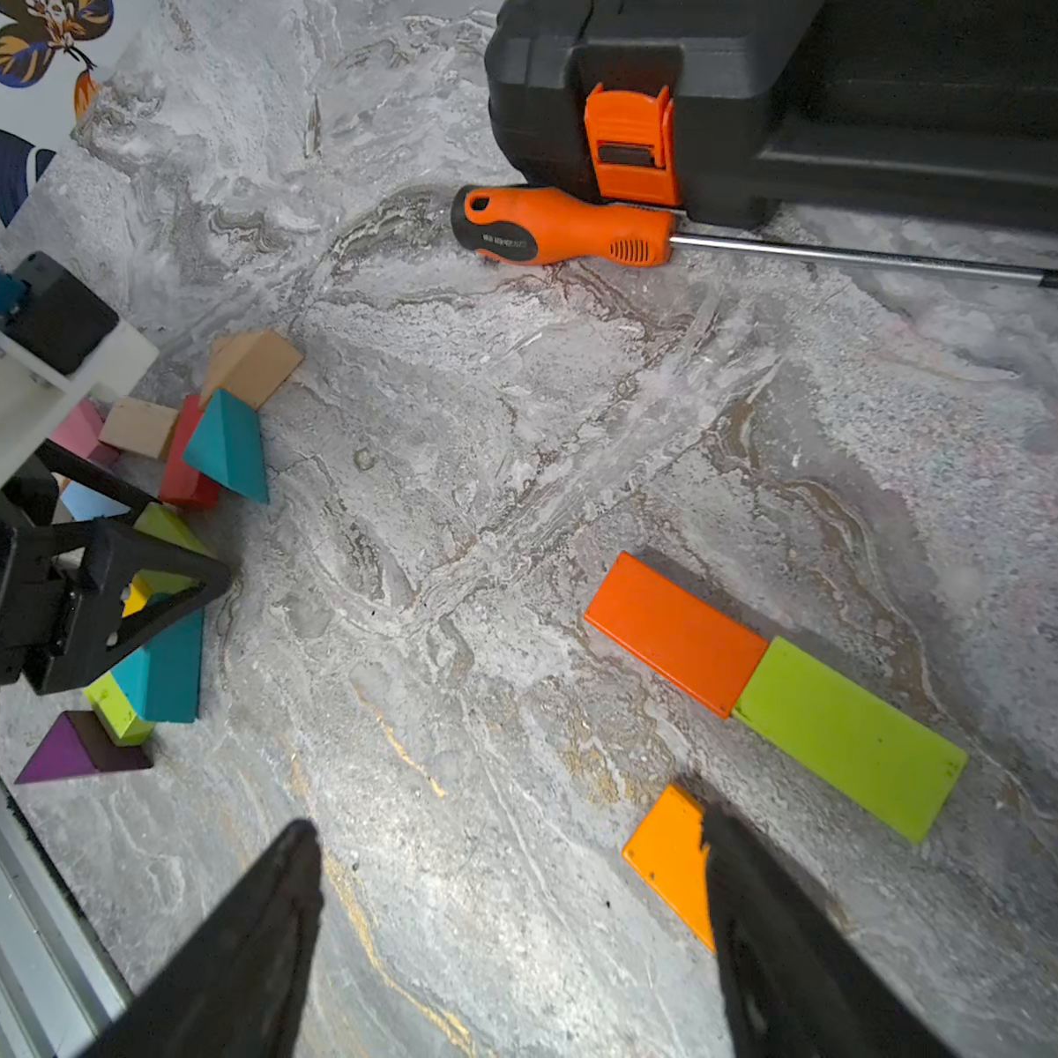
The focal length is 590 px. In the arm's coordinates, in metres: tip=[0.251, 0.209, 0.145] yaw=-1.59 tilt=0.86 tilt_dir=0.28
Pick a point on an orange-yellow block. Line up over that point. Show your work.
Orange-yellow block: pixel (662, 850)
Spot straight below the gripper: (637, 798)
Gap right in the picture ~ 0.009 m
Gap up in the picture ~ -0.014 m
Picture right, in the arm's axes = (cos(yaw), sin(yaw)) = (cos(-1.59), sin(-1.59)) = (-0.019, -1.000)
Picture up, in the arm's axes = (-sin(yaw), cos(yaw)) = (1.000, -0.019)
Move = gap right * picture right + gap up * picture up = 0.009 * (-0.019, -1.000) + (-0.014) * (1.000, -0.019) = (-0.014, -0.009) m
Goal = tip + move = (0.251, 0.209) + (-0.014, -0.009) = (0.237, 0.200) m
Length of the move = sqrt((-0.014)**2 + (-0.009)**2) = 0.017 m
Lined up before the move (within 0.02 m)? 0.017 < 0.02, so yes
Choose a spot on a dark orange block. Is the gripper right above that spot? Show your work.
Dark orange block: pixel (692, 644)
Spot straight below the gripper: (637, 798)
Gap right in the picture ~ 0.024 m
Gap up in the picture ~ 0.048 m
Picture right, in the arm's axes = (cos(yaw), sin(yaw)) = (cos(-1.59), sin(-1.59)) = (-0.019, -1.000)
Picture up, in the arm's axes = (-sin(yaw), cos(yaw)) = (1.000, -0.019)
Move = gap right * picture right + gap up * picture up = 0.024 * (-0.019, -1.000) + 0.048 * (1.000, -0.019) = (0.048, -0.025) m
Goal = tip + move = (0.251, 0.209) + (0.048, -0.025) = (0.299, 0.184) m
Length of the move = sqrt(0.048**2 + (-0.025)**2) = 0.054 m
Lined up (within 0.02 m)? 0.054 >= 0.02, so no
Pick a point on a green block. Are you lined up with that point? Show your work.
Green block: pixel (821, 718)
Spot straight below the gripper: (637, 798)
Gap right in the picture ~ 0.063 m
Gap up in the picture ~ 0.025 m
Picture right, in the arm's axes = (cos(yaw), sin(yaw)) = (cos(-1.59), sin(-1.59)) = (-0.019, -1.000)
Picture up, in the arm's axes = (-sin(yaw), cos(yaw)) = (1.000, -0.019)
Move = gap right * picture right + gap up * picture up = 0.063 * (-0.019, -1.000) + 0.025 * (1.000, -0.019) = (0.024, -0.063) m
Goal = tip + move = (0.251, 0.209) + (0.024, -0.063) = (0.275, 0.146) m
Length of the move = sqrt(0.024**2 + (-0.063)**2) = 0.067 m
Lined up (within 0.02 m)? 0.067 >= 0.02, so no
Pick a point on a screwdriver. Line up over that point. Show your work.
Screwdriver: pixel (527, 226)
Spot straight below the gripper: (637, 798)
Gap right in the picture ~ -0.032 m
Gap up in the picture ~ 0.226 m
Picture right, in the arm's axes = (cos(yaw), sin(yaw)) = (cos(-1.59), sin(-1.59)) = (-0.019, -1.000)
Picture up, in the arm's axes = (-sin(yaw), cos(yaw)) = (1.000, -0.019)
Move = gap right * picture right + gap up * picture up = -0.032 * (-0.019, -1.000) + 0.226 * (1.000, -0.019) = (0.227, 0.028) m
Goal = tip + move = (0.251, 0.209) + (0.227, 0.028) = (0.478, 0.237) m
Length of the move = sqrt(0.227**2 + 0.028**2) = 0.229 m
Lined up before the move (within 0.02 m)? 0.229 >= 0.02, so no
